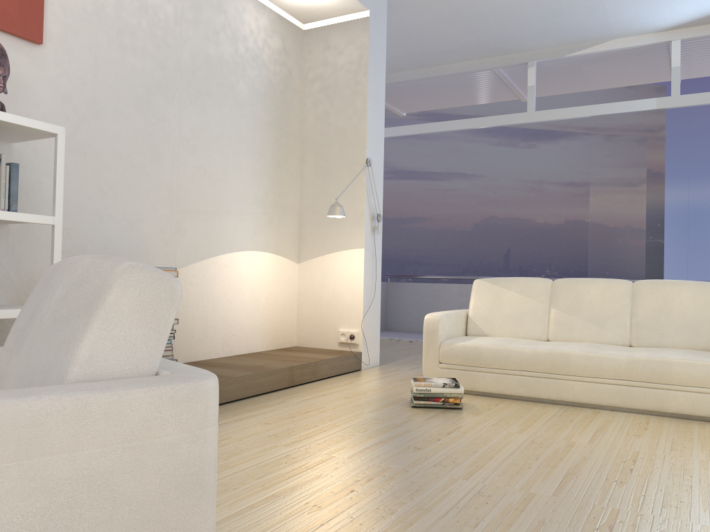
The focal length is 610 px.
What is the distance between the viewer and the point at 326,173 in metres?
5.70

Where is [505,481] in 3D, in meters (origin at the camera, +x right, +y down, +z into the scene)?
(0.62, 0.88, 2.51)

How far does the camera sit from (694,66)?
7.51 meters

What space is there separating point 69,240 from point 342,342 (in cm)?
259

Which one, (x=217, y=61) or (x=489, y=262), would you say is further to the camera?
(x=489, y=262)

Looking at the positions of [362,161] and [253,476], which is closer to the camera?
[253,476]

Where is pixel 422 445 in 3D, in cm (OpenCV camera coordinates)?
(33, 88, 302)

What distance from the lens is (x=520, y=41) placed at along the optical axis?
707 cm

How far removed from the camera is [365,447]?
2.97 m

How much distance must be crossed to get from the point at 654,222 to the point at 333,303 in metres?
3.72

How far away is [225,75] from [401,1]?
2.21 meters

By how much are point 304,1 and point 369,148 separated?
1.39 meters

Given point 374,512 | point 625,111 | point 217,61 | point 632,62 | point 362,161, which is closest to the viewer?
point 374,512

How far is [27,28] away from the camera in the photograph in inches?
135

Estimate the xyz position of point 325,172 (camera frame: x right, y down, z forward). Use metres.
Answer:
(-0.27, -0.87, 5.71)

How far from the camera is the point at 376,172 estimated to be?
5688 mm

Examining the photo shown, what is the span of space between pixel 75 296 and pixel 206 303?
10.9 ft

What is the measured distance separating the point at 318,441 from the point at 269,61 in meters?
3.61

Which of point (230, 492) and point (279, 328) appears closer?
point (230, 492)

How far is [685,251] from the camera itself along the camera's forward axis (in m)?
6.56

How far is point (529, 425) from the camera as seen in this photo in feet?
11.5

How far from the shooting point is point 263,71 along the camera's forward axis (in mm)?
5343

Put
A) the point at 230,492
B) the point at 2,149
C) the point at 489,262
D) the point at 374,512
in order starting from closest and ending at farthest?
the point at 374,512 → the point at 230,492 → the point at 2,149 → the point at 489,262
